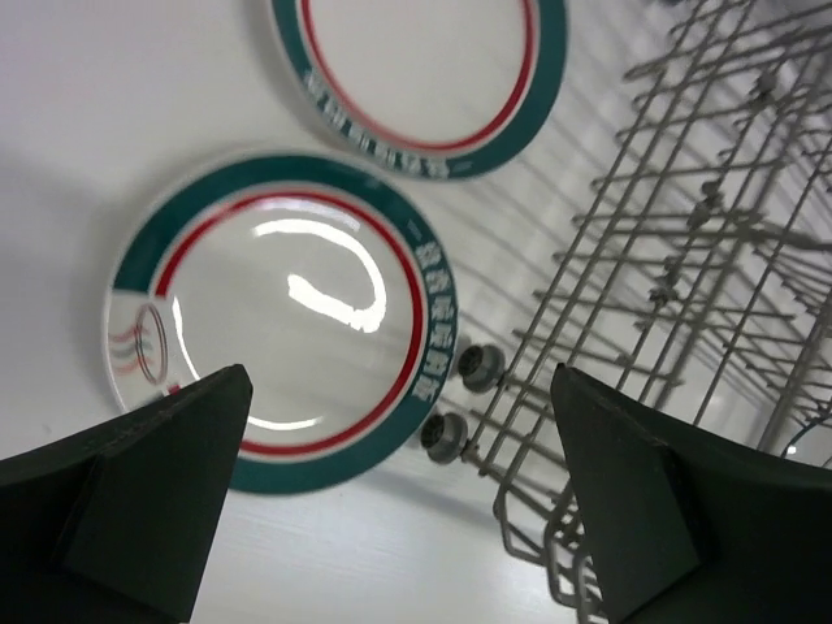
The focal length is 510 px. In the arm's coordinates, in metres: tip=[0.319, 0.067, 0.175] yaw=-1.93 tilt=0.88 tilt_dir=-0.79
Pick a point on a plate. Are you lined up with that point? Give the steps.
Plate: pixel (287, 265)
Going straight down, the gripper lands at: (279, 322)
Offset right in the picture ≈ 0.005 m
Offset up in the picture ≈ 0.033 m
Picture right, in the arm's axes = (cos(yaw), sin(yaw)) = (cos(-1.93), sin(-1.93)) = (-0.352, -0.936)
Picture up, in the arm's axes = (-sin(yaw), cos(yaw)) = (0.936, -0.352)
Move = offset right × picture right + offset up × picture up = 0.005 × (-0.352, -0.936) + 0.033 × (0.936, -0.352) = (0.029, -0.016) m
Goal = tip + move = (0.319, 0.067) + (0.029, -0.016) = (0.348, 0.051) m
Distance to move = √(0.029² + (-0.016)²) = 0.033 m
Lined up (within 0.02 m)? 0.033 ≥ 0.02, so no
